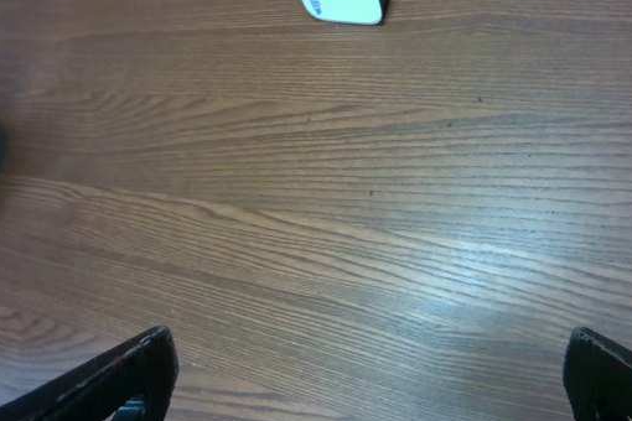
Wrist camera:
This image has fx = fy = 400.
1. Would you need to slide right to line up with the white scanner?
no
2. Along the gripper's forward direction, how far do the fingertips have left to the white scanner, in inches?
14.7
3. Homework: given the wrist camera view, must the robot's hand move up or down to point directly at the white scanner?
up
